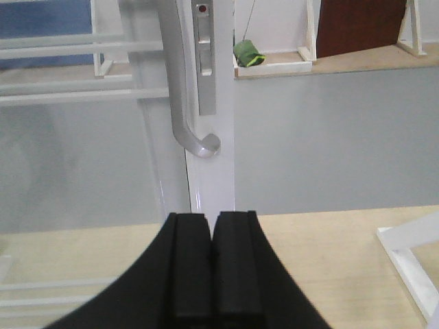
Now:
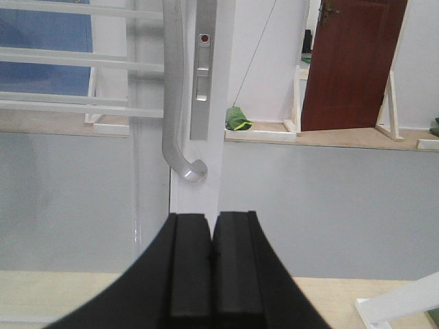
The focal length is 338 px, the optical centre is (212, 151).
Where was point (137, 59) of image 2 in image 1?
[135, 37]
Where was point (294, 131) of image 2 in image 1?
[310, 60]
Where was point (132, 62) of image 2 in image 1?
[130, 41]
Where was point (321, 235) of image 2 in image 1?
[341, 168]
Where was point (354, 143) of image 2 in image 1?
[374, 65]
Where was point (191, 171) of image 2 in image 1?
[203, 148]
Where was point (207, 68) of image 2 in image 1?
[209, 41]
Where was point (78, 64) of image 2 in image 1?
[75, 50]
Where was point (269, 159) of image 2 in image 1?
[285, 93]
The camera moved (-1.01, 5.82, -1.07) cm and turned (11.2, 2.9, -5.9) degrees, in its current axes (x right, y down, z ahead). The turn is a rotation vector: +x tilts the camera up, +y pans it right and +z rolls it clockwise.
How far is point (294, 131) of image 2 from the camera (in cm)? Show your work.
Match in image 1: (310, 60)
Lens distortion: small
With the camera's turn undone = (310, 60) rotated by (-11.2, -2.9, 5.9) degrees = (294, 138)
Parallax in y = 138 - 131 = 7 px, too small to triangulate
Estimated depth ≈ 283.4 cm
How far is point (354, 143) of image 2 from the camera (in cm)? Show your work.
Match in image 1: (374, 65)
Lens distortion: small
With the camera's turn undone = (374, 65) rotated by (-11.2, -2.9, 5.9) degrees = (354, 149)
Parallax in y = 149 - 143 = 6 px, too small to triangulate
Estimated depth ≈ 285.4 cm
